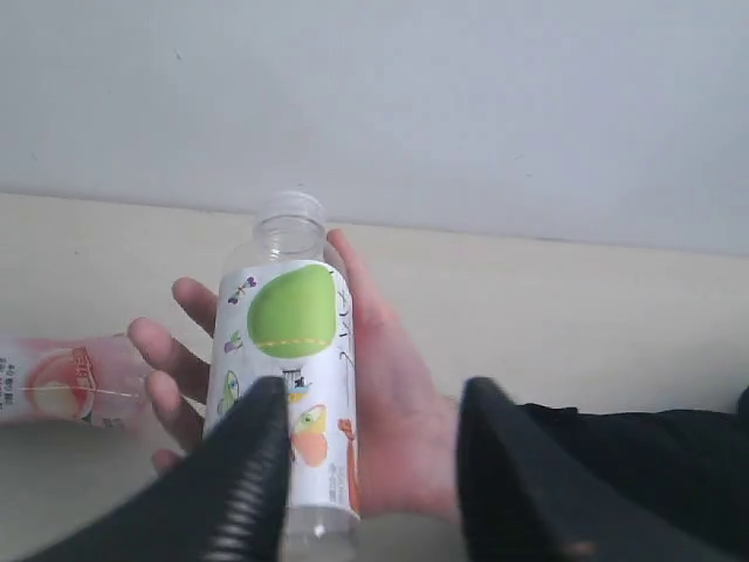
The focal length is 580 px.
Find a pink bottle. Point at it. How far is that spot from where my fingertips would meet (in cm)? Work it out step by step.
Where the fingertips would meet: pixel (379, 420), depth ~ 12.0 cm
Pink bottle: pixel (87, 381), depth ~ 39.0 cm
Ahead = object depth - fingertip depth = 39.0 - 12.0 = 27.0 cm
Right of the fingertips ~ -19.3 cm
Down from the fingertips ~ 4.8 cm
Total distance = sqrt(ahead**2 + right**2 + down**2) = sqrt(27.0**2 + (-19.3)**2 + 4.8**2) = 33.5 cm
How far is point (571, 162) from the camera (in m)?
0.507
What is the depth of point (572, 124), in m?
0.476
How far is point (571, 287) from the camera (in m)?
0.549
